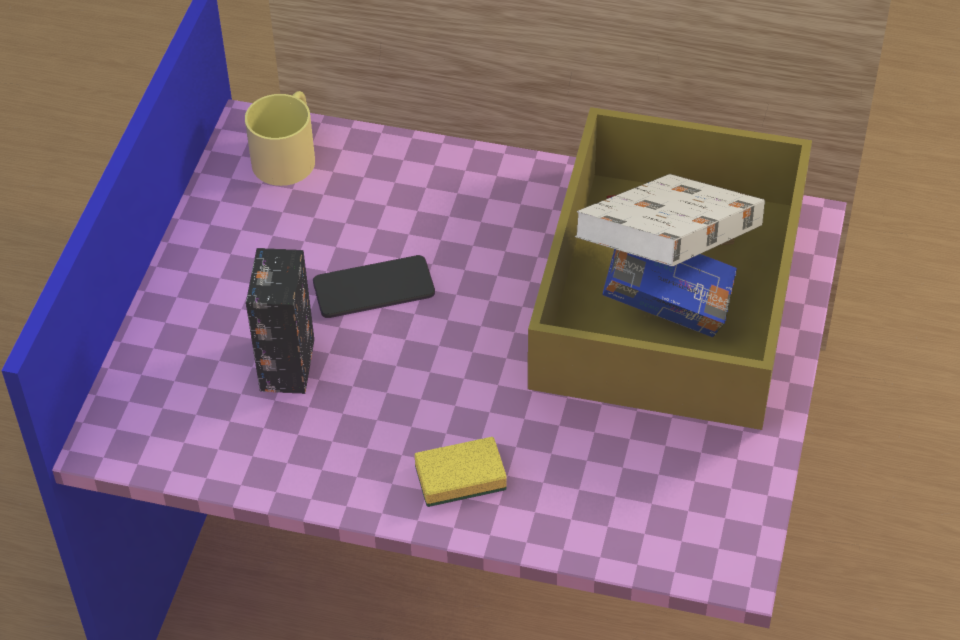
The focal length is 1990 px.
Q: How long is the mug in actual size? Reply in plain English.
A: The overall length of the mug works out to 0.4 ft.
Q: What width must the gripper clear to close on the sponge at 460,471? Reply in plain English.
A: In reality, the sponge at 460,471 is 0.2 ft wide.
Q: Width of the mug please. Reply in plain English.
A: The mug measures 0.3 ft across.
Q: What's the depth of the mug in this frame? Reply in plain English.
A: The distance between the lens and the mug is 8.9 ft.
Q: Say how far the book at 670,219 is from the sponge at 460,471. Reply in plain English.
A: The book at 670,219 and the sponge at 460,471 sit about 1.3 ft from each other.
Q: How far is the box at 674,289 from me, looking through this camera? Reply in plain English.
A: The box at 674,289 appears at a camera distance of 8.3 ft.
